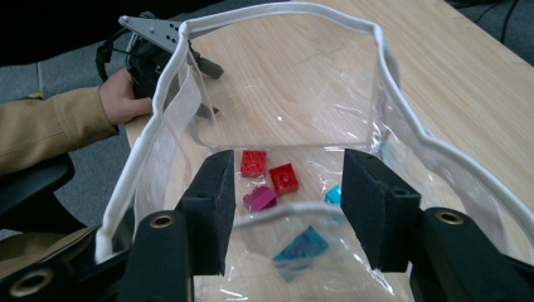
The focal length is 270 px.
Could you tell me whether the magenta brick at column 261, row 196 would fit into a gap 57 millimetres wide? yes
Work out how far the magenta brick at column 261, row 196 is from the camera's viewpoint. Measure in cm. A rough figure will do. 32
